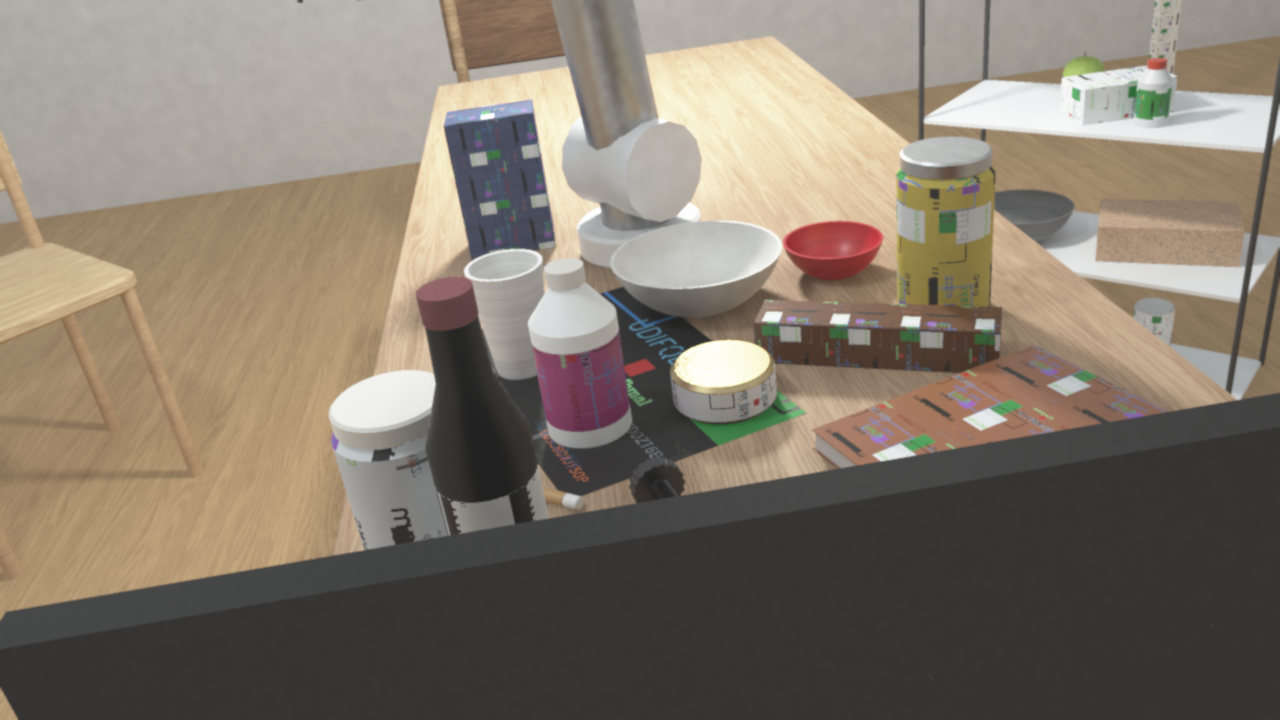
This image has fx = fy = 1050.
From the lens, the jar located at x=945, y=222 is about 34.6 inches away.
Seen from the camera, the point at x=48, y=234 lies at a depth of 152.1 inches.
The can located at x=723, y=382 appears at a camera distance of 32.3 inches.
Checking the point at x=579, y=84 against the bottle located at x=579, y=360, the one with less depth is the bottle located at x=579, y=360.
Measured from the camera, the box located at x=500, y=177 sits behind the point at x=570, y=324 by 15.3 inches.
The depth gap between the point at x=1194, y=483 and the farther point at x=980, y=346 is 18.4 inches.
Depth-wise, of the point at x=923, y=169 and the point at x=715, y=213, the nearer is the point at x=923, y=169.
